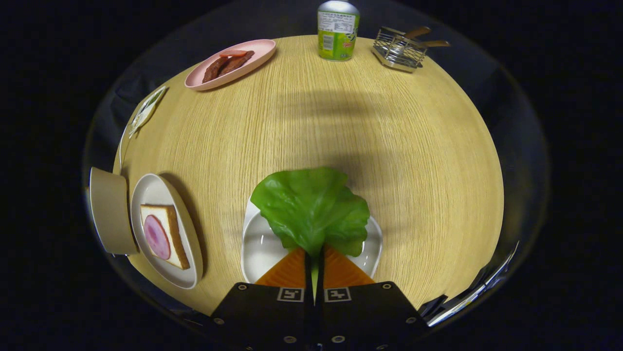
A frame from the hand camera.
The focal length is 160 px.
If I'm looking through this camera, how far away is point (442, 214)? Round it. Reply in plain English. It's 15cm away.
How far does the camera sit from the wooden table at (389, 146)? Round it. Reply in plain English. About 17cm.
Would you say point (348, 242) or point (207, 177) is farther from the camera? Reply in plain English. The more distant is point (207, 177).
